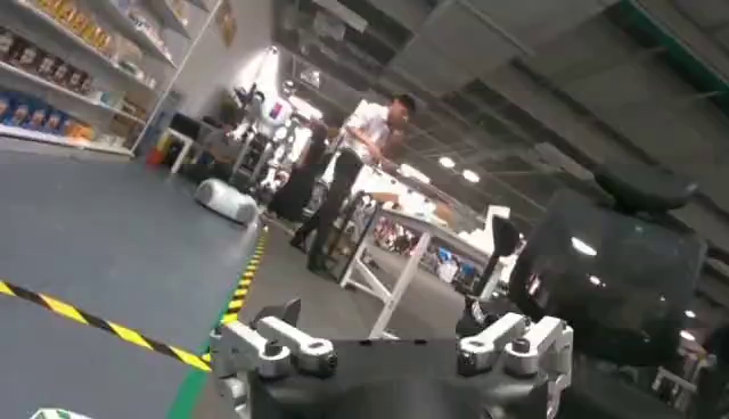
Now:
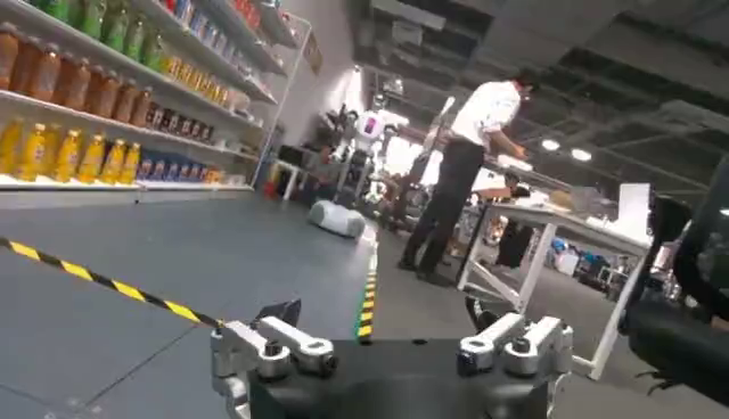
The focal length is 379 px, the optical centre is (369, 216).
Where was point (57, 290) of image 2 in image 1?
out of view
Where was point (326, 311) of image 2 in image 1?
[188, 296]
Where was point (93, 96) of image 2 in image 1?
out of view
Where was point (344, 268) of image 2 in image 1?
[226, 254]
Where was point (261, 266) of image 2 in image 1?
[120, 240]
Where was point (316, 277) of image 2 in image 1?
[186, 259]
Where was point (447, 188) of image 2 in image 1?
[341, 186]
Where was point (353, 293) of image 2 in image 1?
[229, 281]
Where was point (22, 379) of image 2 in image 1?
out of view
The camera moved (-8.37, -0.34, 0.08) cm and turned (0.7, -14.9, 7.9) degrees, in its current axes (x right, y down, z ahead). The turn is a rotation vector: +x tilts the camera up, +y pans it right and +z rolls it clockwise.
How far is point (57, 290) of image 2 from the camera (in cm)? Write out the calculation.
Match in image 1: out of view, so can't triangulate
Depth ≈ 107.1 cm
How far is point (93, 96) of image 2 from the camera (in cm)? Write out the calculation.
Match in image 1: out of view, so can't triangulate
Depth ≈ 185.8 cm
